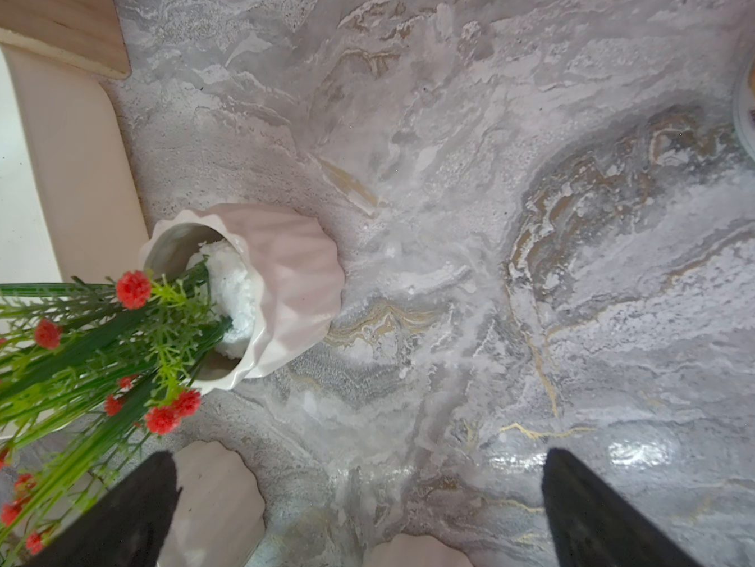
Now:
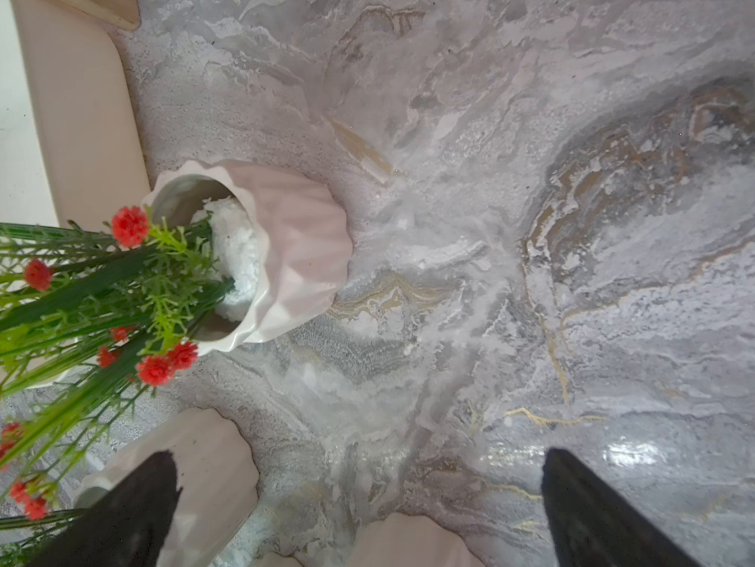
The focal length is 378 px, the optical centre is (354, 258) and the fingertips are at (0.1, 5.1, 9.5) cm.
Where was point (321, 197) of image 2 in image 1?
[312, 232]
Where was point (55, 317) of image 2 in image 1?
[65, 373]
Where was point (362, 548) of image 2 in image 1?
out of view
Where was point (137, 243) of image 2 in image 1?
[140, 303]
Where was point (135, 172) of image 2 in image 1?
[131, 213]
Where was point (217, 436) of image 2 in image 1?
[222, 468]
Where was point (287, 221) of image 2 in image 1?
[279, 261]
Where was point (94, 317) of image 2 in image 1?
[101, 369]
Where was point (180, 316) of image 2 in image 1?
[182, 362]
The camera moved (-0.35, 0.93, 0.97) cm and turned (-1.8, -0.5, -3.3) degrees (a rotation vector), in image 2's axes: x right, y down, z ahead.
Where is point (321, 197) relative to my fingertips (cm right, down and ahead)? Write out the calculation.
In image 1: (312, 232)
Lens distortion: small, but non-square pixels can throw off triangulation
Depth: about 21.4 cm
Right of the camera: about -1.8 cm
Down from the camera: about -3.2 cm
From the fingertips = (right, down, depth) - fingertips = (-1.8, -3.2, 21.4) - (0.1, 5.1, 9.5) = (-1.9, -8.3, 11.9) cm
Between the fingers? no
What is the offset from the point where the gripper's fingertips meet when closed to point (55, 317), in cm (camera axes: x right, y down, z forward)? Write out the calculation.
In image 1: (65, 373)
Lens distortion: small, but non-square pixels can throw off triangulation
Depth: about 12.4 cm
Right of the camera = (x - centre x) * depth / focal length = (55 - 354) * 12.4 / 378 = -9.8 cm
Down from the camera = (y - centre y) * depth / focal length = (317 - 258) * 12.4 / 378 = 1.9 cm
From the fingertips = (right, down, depth) - fingertips = (-9.8, 1.9, 12.4) - (0.1, 5.1, 9.5) = (-9.9, -3.2, 2.9) cm
Between the fingers? no
